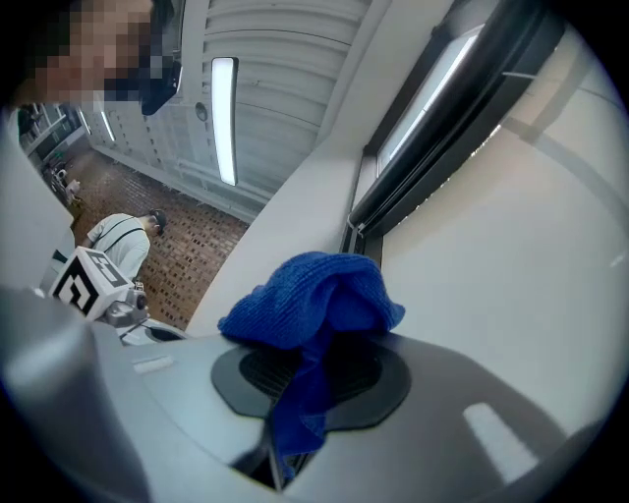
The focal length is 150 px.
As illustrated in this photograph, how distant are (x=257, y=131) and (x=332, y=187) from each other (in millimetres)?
1336

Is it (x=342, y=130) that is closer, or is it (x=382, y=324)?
(x=382, y=324)

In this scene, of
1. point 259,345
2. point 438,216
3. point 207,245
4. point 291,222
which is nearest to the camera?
point 259,345

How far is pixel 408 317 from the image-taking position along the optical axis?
19.9 cm

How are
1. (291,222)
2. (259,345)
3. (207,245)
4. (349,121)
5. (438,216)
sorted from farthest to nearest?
1. (207,245)
2. (349,121)
3. (291,222)
4. (438,216)
5. (259,345)

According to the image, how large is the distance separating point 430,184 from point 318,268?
0.316 metres

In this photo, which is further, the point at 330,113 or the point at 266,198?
the point at 266,198

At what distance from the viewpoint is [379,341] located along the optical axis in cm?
6.5

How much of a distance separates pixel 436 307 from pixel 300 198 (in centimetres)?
49.7

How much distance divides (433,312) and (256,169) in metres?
2.070

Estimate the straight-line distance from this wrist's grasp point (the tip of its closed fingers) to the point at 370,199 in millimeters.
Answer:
321

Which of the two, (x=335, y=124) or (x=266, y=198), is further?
(x=266, y=198)

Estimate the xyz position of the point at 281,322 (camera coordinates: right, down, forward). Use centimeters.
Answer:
(-1.6, 3.6, 6.5)

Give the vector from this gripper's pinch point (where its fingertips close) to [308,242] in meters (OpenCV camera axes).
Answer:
(-0.014, -0.067, 0.336)

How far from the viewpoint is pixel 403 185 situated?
26.7 centimetres

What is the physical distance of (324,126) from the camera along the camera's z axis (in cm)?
97.2

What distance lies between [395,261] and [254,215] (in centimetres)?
189.8

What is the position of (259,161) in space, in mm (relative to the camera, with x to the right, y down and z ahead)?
(-661, -1024, 1568)

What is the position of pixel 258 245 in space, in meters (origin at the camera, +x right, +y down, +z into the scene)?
(-0.155, -0.005, 0.393)

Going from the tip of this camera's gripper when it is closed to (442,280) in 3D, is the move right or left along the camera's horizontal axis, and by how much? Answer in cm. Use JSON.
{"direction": "right", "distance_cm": 19.0}

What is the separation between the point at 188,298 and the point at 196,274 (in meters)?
0.277

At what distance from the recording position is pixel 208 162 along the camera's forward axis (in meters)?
1.614

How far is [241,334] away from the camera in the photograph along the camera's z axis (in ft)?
0.216

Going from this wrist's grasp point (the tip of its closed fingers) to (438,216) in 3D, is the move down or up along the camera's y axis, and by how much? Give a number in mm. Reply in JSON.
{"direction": "up", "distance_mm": 108}

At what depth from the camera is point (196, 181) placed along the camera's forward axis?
1.760m

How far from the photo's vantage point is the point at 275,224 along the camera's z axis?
441 millimetres

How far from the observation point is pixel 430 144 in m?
0.191
